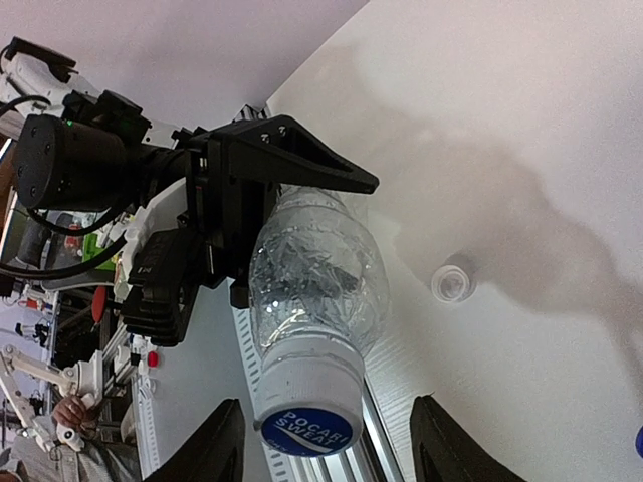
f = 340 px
**Which is the more faraway one, the spot at pixel <200, 297> or the spot at pixel <109, 318>?**
The spot at pixel <109, 318>

**Check the photo: how much farther is the spot at pixel <446, 99> than the spot at pixel <525, 416>? [meters]**
Approximately 0.141 m

**which one is more distant the spot at pixel <522, 83> or the spot at pixel <129, 41>**
The spot at pixel <129, 41>

**how far away is the spot at pixel <453, 128> from the camera in this shot
[meters]**
Approximately 0.327 m

